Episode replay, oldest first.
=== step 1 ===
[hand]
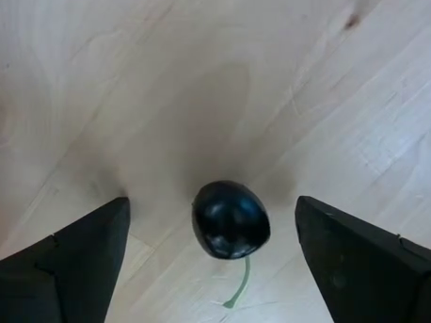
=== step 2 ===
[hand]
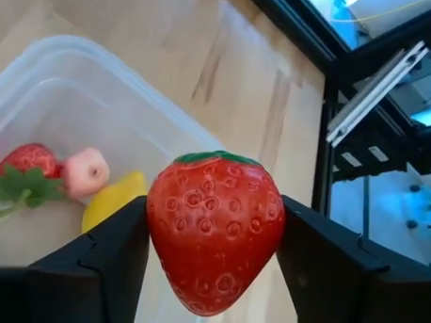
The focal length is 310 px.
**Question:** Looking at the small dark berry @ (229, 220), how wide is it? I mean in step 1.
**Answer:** I'd estimate 1 in.

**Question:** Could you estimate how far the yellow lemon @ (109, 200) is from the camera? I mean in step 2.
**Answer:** Around 7 in.

